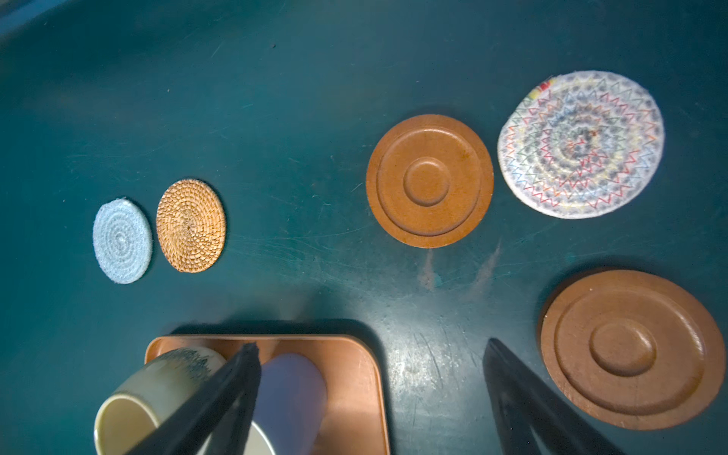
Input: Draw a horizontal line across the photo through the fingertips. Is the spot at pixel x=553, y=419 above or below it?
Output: Below.
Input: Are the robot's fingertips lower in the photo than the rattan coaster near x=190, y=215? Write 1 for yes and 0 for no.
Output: 1.
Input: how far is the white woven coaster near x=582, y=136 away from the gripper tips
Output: ~8.7 inches.
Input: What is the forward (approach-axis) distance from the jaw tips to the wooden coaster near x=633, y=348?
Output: ~2.5 inches.
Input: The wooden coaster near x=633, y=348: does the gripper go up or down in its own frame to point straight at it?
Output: Down.
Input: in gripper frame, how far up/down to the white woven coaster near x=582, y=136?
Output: 1.8 inches up.
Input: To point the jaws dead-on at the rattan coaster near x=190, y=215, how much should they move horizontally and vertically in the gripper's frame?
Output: 8.2 inches left and 2.2 inches down.
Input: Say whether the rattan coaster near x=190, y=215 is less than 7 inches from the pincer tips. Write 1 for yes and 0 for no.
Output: 0
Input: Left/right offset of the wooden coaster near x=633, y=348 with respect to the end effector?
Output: 8.0 inches right.
